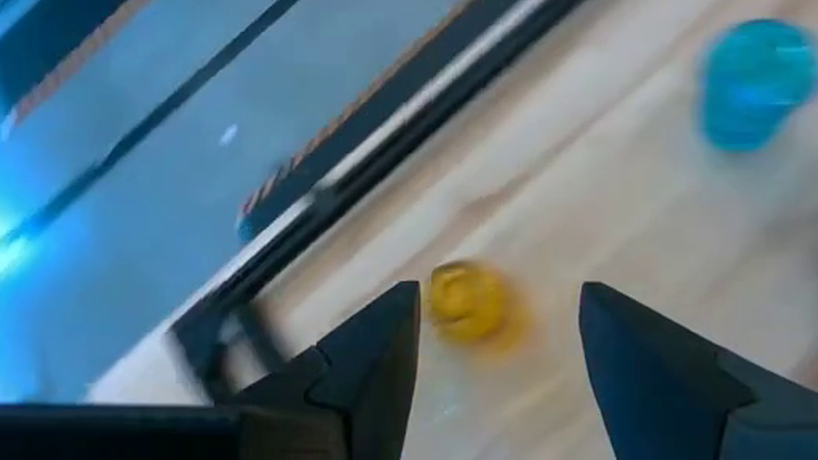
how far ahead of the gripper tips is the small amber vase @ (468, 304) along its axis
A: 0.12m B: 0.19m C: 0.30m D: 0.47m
B: 0.19m
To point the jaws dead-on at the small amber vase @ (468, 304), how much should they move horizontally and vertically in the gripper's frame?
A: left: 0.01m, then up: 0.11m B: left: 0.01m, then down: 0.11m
B: left: 0.01m, then down: 0.11m
